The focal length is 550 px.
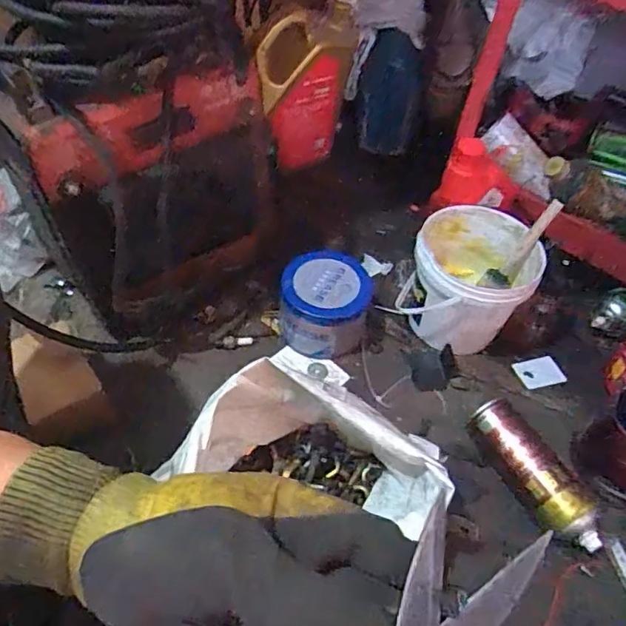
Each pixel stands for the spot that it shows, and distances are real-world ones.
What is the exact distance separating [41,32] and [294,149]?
560 mm

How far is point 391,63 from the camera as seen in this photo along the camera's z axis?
0.890 meters

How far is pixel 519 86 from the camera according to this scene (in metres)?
0.944

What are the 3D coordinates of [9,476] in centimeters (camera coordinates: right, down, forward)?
(-14.0, 7.6, 25.3)

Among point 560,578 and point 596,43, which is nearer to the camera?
point 560,578

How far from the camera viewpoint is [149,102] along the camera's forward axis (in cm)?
56.9

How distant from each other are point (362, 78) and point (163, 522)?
34.12 inches

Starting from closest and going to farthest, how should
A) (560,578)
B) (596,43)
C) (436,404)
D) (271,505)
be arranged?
(271,505) < (560,578) < (436,404) < (596,43)

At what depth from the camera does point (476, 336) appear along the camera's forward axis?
0.746 m

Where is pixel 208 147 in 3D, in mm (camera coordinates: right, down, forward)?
(-126, -199, 657)

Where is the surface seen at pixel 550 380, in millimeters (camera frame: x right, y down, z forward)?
(334, 95, 766)

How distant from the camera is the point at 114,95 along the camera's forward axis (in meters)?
0.551

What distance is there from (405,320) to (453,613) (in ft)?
1.926

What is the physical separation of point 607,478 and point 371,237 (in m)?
0.513

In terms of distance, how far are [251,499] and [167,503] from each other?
3.6cm

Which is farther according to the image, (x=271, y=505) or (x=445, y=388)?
(x=445, y=388)

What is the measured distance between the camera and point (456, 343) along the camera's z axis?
76.8cm

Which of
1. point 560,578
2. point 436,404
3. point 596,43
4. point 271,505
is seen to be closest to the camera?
point 271,505

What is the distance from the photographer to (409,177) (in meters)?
1.005

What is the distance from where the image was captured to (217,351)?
0.765m

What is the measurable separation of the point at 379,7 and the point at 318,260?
0.450 m

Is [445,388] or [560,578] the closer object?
[560,578]

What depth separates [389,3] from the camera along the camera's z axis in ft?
2.877
